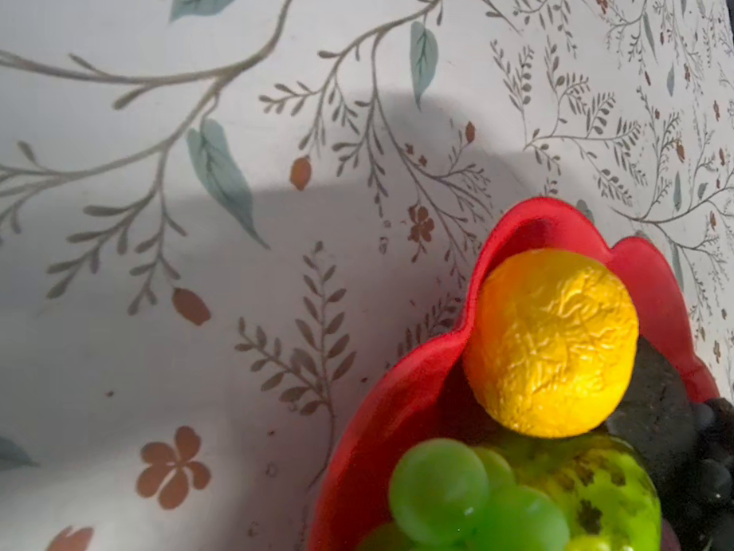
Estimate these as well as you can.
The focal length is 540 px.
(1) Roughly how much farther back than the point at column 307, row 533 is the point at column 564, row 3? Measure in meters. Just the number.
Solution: 0.137
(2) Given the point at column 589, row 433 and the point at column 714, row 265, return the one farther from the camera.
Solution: point at column 714, row 265
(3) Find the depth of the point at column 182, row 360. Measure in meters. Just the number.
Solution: 0.144
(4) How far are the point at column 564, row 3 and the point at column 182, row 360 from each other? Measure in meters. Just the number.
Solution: 0.263
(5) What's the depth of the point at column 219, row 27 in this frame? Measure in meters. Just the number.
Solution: 0.166
